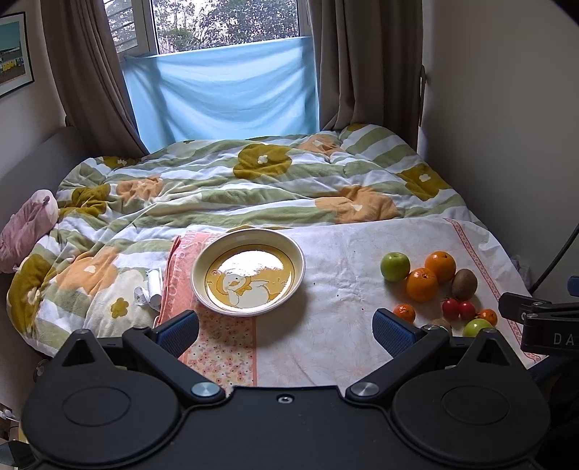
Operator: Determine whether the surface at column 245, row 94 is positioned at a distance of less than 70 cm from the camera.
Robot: no
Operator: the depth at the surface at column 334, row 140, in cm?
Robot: 131.2
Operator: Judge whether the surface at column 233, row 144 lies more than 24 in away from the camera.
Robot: yes
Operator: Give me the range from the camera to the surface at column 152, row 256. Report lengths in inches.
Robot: 32.4
